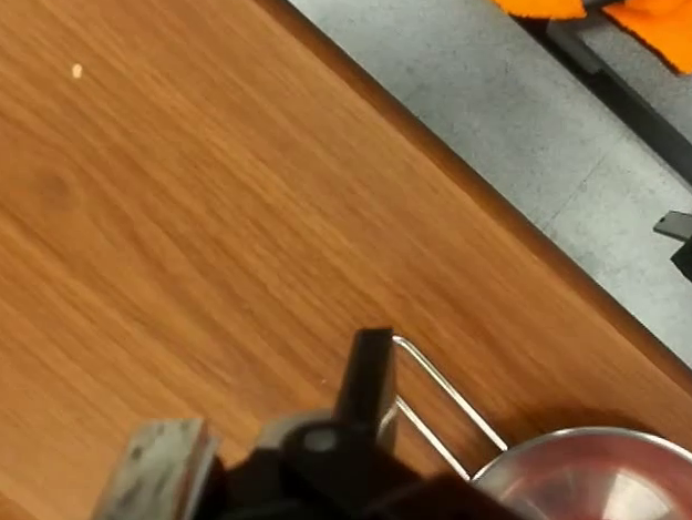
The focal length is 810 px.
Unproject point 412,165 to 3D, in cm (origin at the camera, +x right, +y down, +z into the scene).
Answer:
(2.8, -3.9, 33.6)

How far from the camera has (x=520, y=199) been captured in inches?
43.60

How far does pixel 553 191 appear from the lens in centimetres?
109.6

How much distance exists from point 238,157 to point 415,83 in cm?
80.2

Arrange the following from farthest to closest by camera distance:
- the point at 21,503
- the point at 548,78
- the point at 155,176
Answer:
the point at 548,78 > the point at 21,503 > the point at 155,176

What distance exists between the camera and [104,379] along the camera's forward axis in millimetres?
385

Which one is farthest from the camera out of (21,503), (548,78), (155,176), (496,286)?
(548,78)

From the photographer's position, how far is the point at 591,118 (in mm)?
1069

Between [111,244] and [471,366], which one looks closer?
[471,366]

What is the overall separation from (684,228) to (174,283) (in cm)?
28.8

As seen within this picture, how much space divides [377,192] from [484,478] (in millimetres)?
126

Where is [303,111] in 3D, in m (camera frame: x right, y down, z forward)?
(-0.016, -0.061, 0.344)

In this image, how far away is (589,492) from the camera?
34.2 cm

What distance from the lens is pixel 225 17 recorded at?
34.7 cm

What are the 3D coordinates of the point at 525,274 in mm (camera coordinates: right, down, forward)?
(75, 6, 331)

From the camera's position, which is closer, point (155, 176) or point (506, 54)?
point (155, 176)

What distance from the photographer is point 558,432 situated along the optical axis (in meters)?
0.318

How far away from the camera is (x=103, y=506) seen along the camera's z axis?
0.345ft

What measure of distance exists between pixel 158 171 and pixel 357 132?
87 mm

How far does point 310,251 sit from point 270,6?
4.03 inches

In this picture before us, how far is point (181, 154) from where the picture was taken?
1.176 ft

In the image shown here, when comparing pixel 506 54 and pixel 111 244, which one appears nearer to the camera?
pixel 111 244

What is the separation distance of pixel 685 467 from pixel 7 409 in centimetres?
30.2
